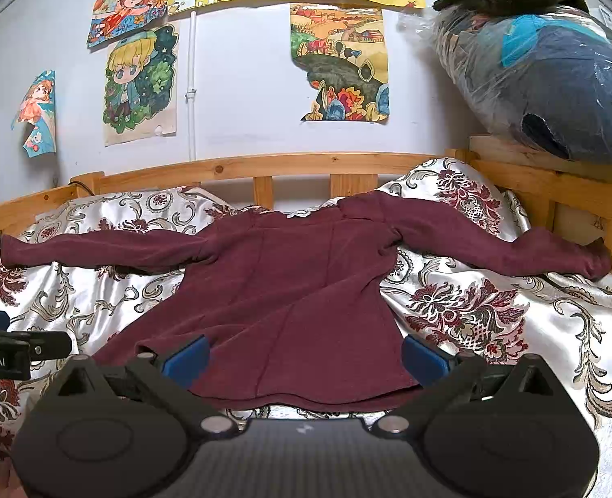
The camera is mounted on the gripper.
Is pixel (x=505, y=61) more remote from the camera than the wooden bed rail located at (x=302, y=164)?
Answer: Nope
Tell me which of pixel (x=308, y=384) and pixel (x=365, y=285) is more distant from the lens. Tell me briefly.
Answer: Pixel (x=365, y=285), I'd say.
Depth comparison between the floral satin bedspread located at (x=505, y=320) and pixel (x=418, y=175): which is farther? Tell me briefly.
Answer: My answer is pixel (x=418, y=175).
I'd like the distance from the camera to pixel (x=340, y=162). Roughly is fine. Tell me briefly.
Answer: 28 inches from the camera.
Compute the depth of pixel (x=181, y=410) in camera coordinates. Roughly is fine. Tell me briefly.
Answer: The camera is 2 inches from pixel (x=181, y=410).
Report the depth value at pixel (x=383, y=96). Roughly is fine. Tell me briefly.
Answer: I'd say 29 inches.
